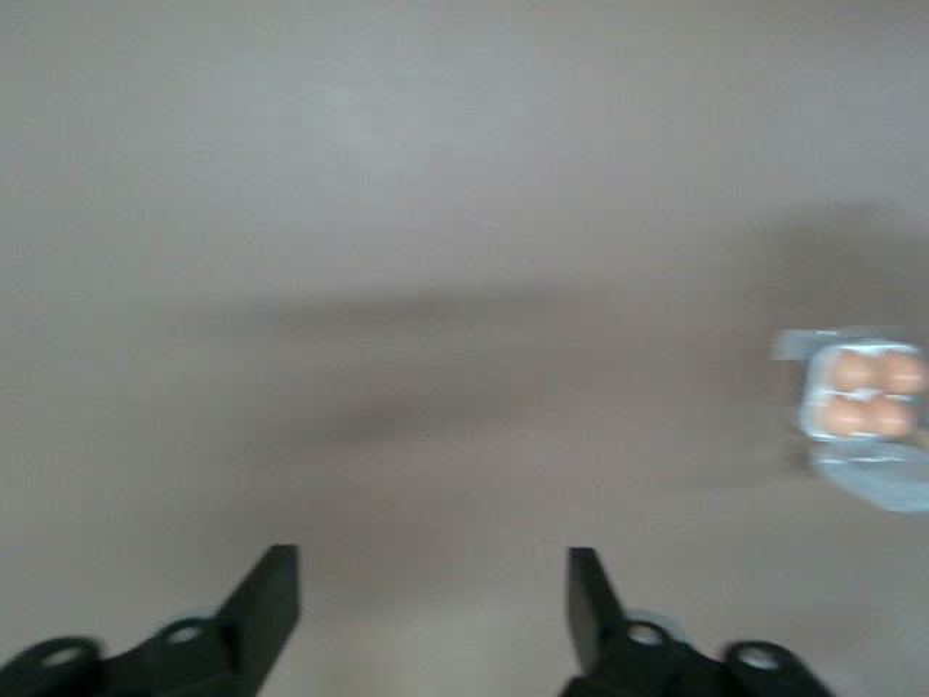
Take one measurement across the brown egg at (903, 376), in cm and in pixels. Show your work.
Real size ~ 3.8 cm
Edges: (903, 352), (903, 392)
Apparent size = 392 - 352 = 40 px
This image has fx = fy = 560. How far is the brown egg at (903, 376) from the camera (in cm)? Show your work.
Distance = focal length * real size / apparent size = 560 * 3.8 / 40 = 53.2 cm
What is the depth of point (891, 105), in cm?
51.0
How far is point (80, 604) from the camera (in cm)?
52.8
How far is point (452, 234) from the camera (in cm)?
48.7
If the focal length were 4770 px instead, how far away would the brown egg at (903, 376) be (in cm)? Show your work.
Distance = focal length * real size / apparent size = 4770 * 3.8 / 40 = 453.1 cm
